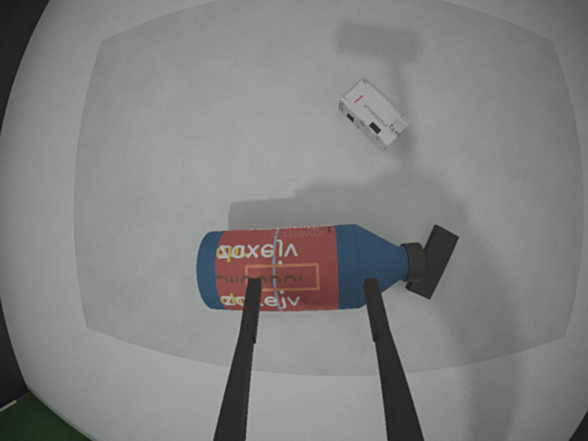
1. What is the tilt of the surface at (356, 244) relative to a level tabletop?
39°
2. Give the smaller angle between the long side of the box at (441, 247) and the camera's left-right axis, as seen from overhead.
66°
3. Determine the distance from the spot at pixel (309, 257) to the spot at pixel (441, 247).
12.6 cm
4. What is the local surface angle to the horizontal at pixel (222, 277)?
3°
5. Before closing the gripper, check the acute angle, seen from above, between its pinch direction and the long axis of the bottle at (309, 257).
4°
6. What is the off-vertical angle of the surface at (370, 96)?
90°
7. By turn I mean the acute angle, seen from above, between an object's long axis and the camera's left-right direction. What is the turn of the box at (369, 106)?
46°
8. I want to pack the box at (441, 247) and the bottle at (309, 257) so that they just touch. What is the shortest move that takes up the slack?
1.4 cm
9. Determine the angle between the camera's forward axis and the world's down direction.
7°
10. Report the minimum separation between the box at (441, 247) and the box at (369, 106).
8.0 cm
